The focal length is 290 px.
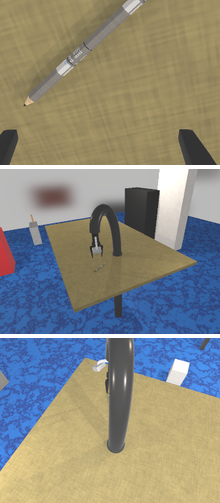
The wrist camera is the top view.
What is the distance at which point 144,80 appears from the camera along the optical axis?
22.4 cm

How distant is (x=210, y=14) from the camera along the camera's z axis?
20.0 centimetres

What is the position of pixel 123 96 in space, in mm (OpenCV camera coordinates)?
(11, 11, 231)

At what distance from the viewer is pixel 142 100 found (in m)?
0.233

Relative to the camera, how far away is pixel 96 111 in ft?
0.781

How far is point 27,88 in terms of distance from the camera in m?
0.226

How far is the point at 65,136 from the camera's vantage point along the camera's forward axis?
9.84 inches

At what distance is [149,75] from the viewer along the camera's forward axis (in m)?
0.222

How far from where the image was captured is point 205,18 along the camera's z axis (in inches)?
7.92

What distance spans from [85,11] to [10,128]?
0.399 feet

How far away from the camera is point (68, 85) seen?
226 mm

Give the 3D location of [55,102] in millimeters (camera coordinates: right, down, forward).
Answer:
(-44, 16, 233)

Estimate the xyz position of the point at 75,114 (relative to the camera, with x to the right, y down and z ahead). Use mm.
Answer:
(-28, 27, 239)
